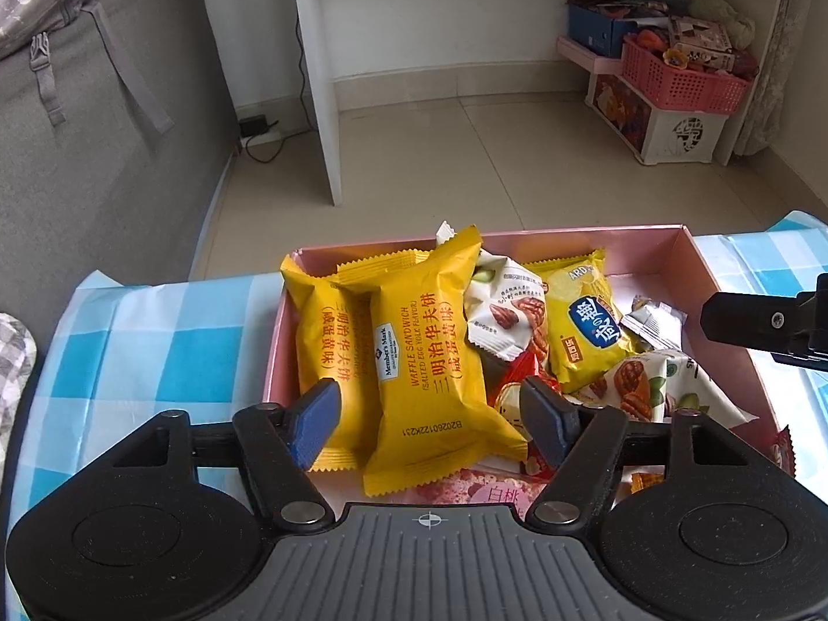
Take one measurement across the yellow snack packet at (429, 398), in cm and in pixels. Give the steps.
Physical span ~ 9.6 cm
Edge pixels: (401, 269), (447, 475)
Span in the image = sqrt((447 - 401)**2 + (475 - 269)**2) = 211 px
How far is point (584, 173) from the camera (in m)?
0.910
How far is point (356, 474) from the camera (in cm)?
20.8
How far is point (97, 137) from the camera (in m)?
0.390
